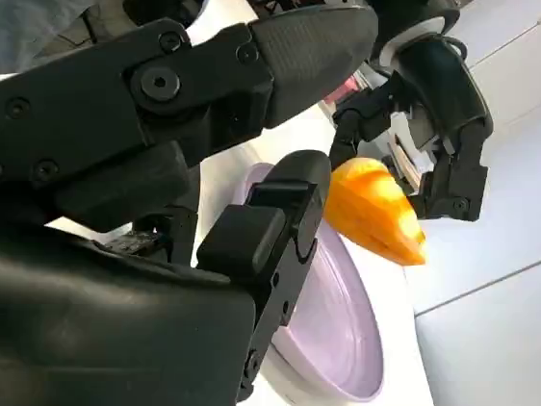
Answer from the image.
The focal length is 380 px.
- What is the depth value of the spot at (403, 16)? Report lengths in centimeters. No need to be exact. Leave out the unit.
= 27
- How far from the camera would you say the held bun at (376, 213) is? Report lengths in centimeters. No need to be exact. Leave out the unit.
= 24
- Would the spot at (463, 125) be more than 42 centimeters from the camera in this shot?
= no
- please estimate depth for the spot at (460, 81)
Report lengths in centimeters. No need to be exact. Leave out the unit.
= 26
